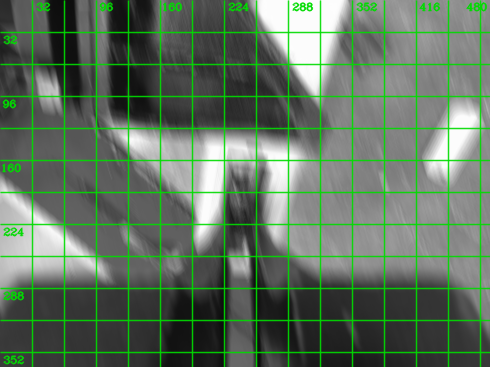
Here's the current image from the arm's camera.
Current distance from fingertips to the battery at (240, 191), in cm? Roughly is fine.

Measured from the fingertips, the battery at (240, 191) is 2 cm away.

